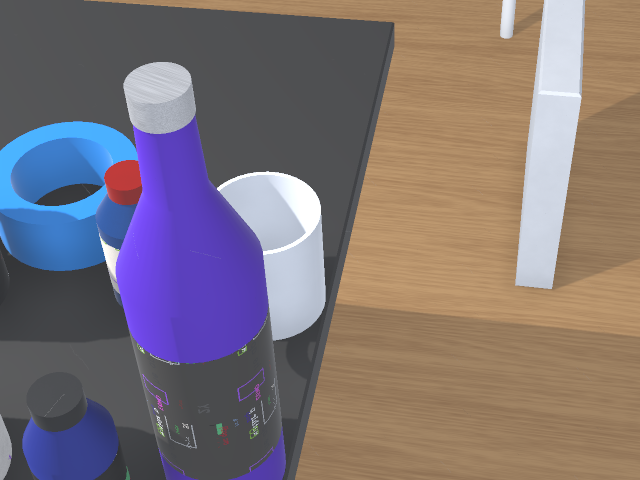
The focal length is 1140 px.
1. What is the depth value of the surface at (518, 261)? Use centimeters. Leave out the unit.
193.7
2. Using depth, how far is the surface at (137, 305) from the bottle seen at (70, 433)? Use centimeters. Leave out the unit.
9.4
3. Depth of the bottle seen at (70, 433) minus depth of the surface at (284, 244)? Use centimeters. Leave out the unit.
-21.6
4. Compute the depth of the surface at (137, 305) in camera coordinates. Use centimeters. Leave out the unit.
56.5
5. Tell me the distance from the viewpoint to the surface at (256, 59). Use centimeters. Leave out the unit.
101.5
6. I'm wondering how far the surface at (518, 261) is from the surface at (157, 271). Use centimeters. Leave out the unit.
144.6
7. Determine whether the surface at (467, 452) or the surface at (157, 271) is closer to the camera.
surface at (157, 271)
